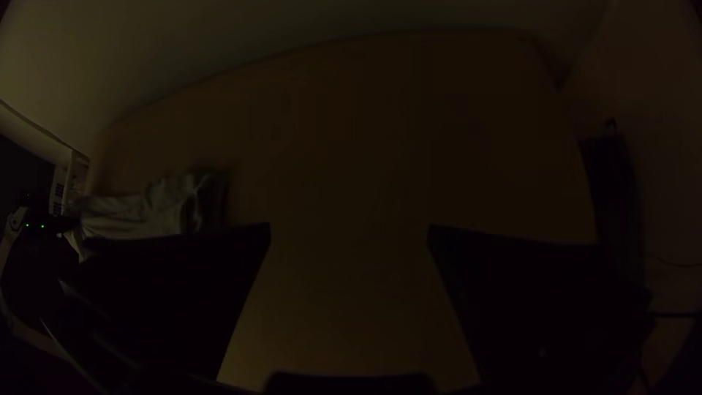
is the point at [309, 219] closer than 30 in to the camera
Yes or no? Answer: Yes.
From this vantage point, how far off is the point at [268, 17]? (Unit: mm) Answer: About 351 mm.
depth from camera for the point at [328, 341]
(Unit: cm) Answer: It's roughly 24.1 cm from the lens.
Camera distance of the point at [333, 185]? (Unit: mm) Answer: About 302 mm from the camera.
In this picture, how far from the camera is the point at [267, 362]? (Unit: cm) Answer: Roughly 24.1 cm.
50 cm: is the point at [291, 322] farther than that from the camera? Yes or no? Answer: No.
